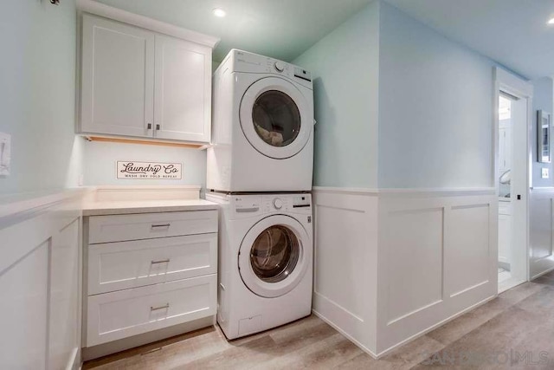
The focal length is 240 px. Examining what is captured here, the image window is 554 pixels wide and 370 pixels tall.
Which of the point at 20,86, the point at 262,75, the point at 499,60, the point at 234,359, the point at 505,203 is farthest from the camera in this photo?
the point at 505,203

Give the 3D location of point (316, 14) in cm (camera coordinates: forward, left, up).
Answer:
(173, -28, 121)

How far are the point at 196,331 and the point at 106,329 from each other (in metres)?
0.57

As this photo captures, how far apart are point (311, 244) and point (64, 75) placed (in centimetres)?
189

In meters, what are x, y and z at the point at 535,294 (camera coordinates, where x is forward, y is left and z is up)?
(2.40, -2.55, -1.08)

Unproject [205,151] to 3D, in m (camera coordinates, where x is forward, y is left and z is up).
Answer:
(2.44, 0.72, 0.34)

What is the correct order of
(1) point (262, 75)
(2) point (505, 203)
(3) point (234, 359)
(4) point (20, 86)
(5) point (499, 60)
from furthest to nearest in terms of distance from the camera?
(2) point (505, 203) → (5) point (499, 60) → (1) point (262, 75) → (3) point (234, 359) → (4) point (20, 86)

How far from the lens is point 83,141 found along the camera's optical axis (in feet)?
6.34

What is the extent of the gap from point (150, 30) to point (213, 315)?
2.20m

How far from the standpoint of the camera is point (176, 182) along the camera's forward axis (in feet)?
7.58

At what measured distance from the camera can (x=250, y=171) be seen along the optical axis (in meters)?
1.74

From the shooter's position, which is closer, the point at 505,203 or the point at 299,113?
the point at 299,113

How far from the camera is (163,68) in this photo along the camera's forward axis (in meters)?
1.88

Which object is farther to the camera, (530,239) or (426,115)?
(530,239)

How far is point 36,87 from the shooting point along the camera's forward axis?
89 cm

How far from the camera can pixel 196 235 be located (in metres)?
1.73

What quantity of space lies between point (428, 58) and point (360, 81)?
62 centimetres

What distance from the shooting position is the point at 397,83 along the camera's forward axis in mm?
1647

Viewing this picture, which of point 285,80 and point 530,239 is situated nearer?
point 285,80

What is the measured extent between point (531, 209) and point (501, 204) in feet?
1.00

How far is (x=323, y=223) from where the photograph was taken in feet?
6.59

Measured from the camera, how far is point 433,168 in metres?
1.85

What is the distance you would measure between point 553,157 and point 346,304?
11.5ft
